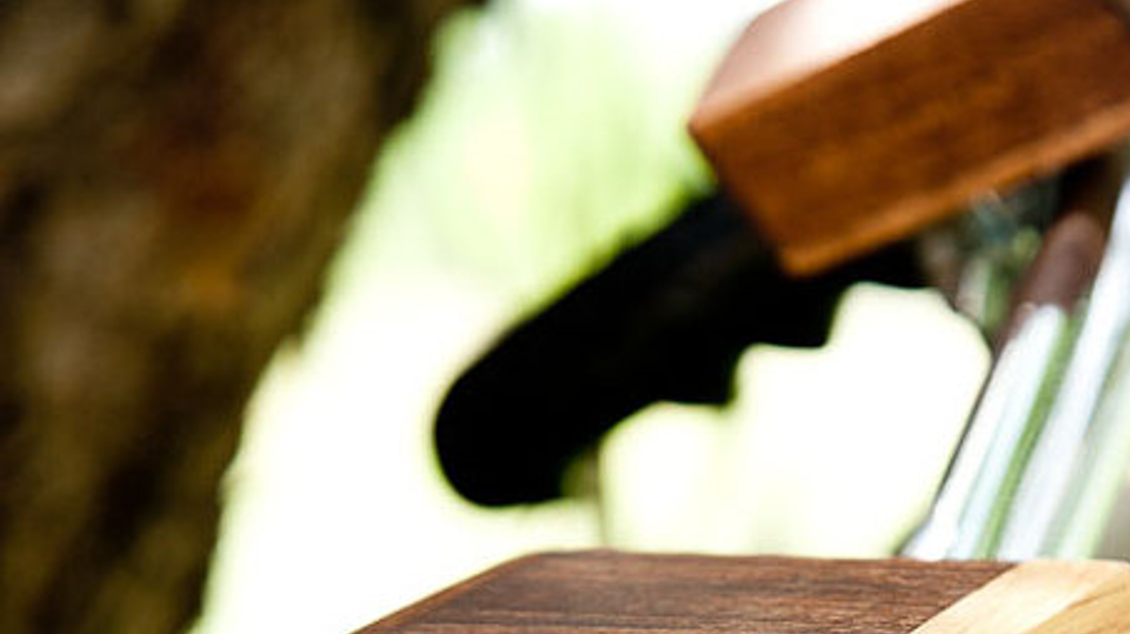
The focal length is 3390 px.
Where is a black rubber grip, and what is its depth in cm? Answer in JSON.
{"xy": [634, 348], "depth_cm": 50.0}
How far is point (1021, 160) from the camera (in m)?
0.472
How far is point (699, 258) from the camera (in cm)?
50.4
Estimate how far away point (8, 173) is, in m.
0.688
